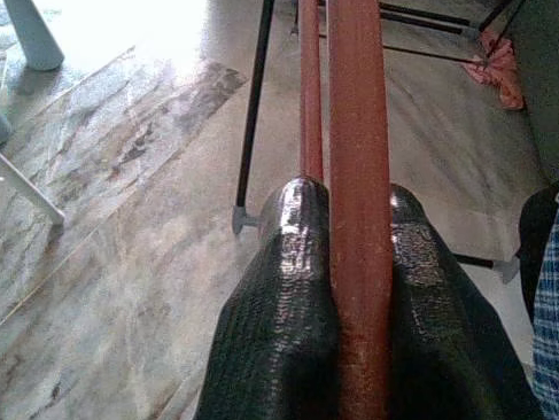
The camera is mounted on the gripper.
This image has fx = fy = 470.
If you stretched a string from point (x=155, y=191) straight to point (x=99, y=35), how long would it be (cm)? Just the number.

48.0

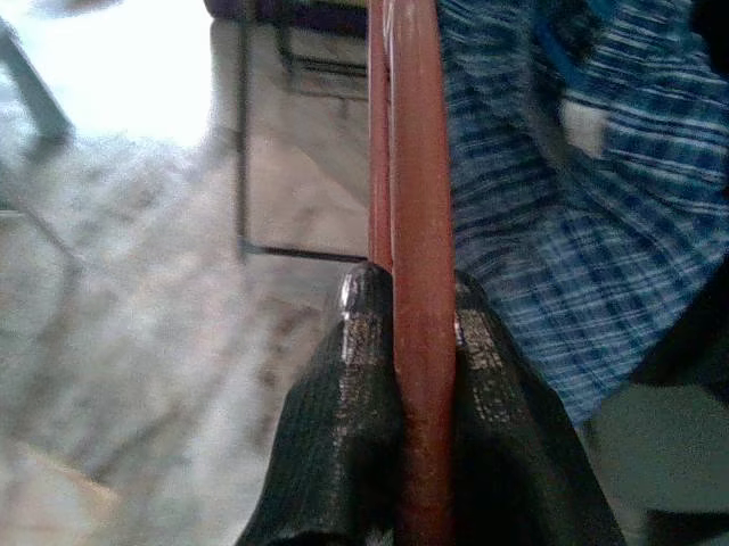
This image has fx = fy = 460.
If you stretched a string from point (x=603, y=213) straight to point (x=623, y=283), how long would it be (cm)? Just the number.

4.4

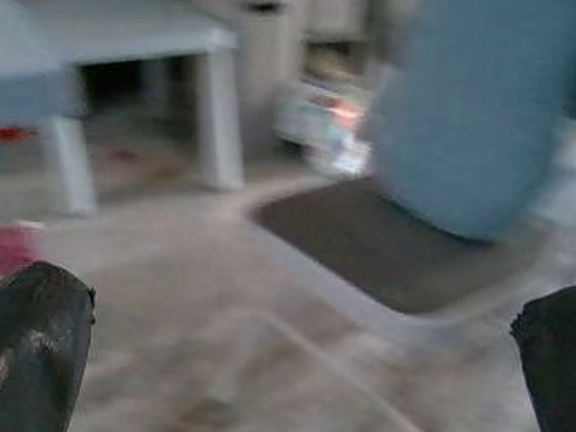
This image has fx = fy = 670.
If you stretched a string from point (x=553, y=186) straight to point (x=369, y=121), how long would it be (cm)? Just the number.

30.7

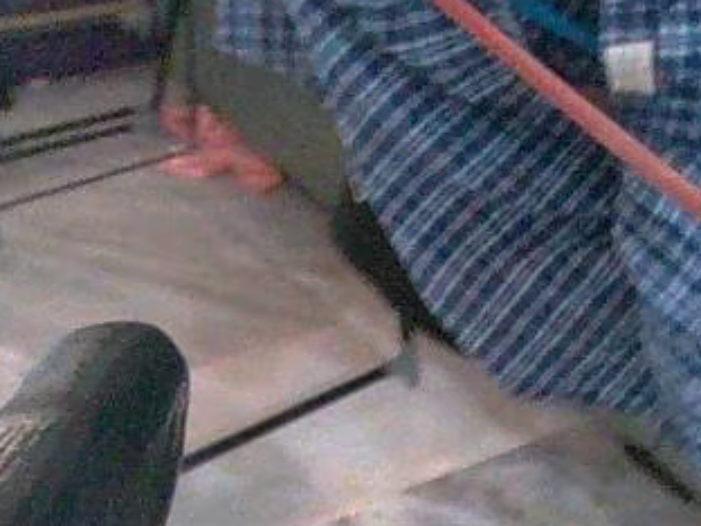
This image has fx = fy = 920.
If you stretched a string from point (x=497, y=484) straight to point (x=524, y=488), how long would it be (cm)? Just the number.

3.2

